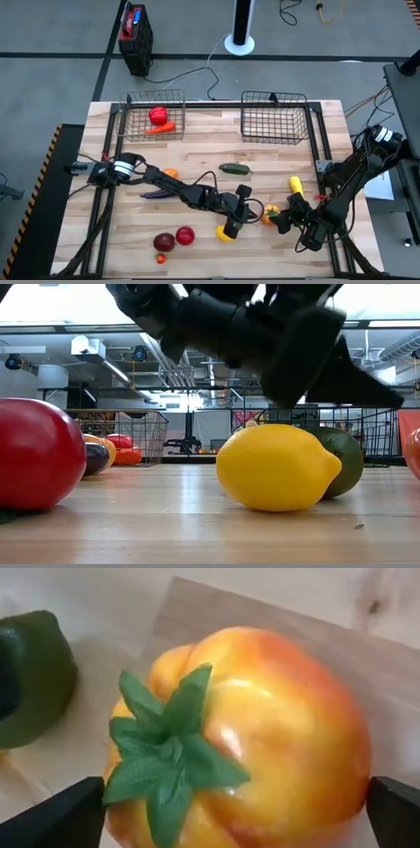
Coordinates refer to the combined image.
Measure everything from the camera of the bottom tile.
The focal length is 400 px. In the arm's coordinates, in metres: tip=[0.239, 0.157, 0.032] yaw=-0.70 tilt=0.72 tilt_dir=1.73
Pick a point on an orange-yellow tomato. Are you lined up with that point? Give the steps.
Orange-yellow tomato: pixel (247, 795)
Going straight down, the gripper lands at: (247, 798)
Offset right in the image ≈ 0.007 m
Offset up in the image ≈ 0.002 m
Image right, in the arm's axes = (cos(yaw), sin(yaw)) = (cos(-0.70), sin(-0.70)) = (0.765, -0.644)
Image up, in the arm's axes = (-sin(yaw), cos(yaw)) = (0.644, 0.765)
Move = offset right × image right + offset up × image up = 0.007 × (0.765, -0.644) + 0.002 × (0.644, 0.765) = (0.007, -0.003) m
New position = tip + move = (0.239, 0.157) + (0.007, -0.003) = (0.246, 0.154) m
Length of the move = √(0.007² + (-0.003)²) = 0.008 m
Lined up (within 0.02 m)? 0.008 < 0.02, so yes
